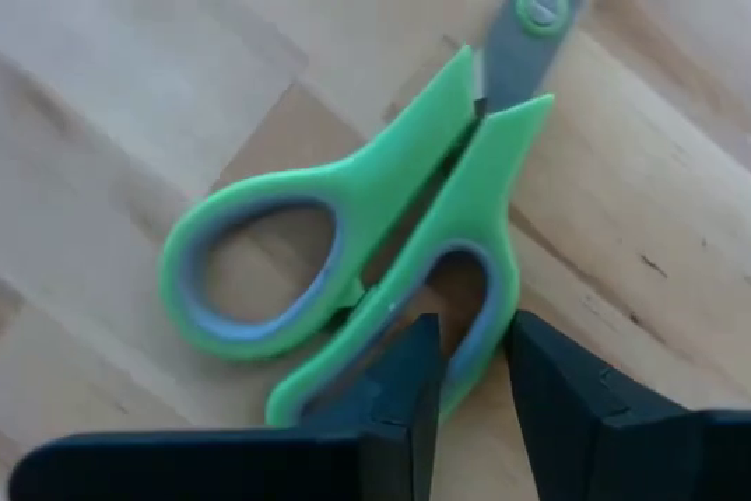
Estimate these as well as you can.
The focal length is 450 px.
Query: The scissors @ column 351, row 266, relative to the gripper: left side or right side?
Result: left
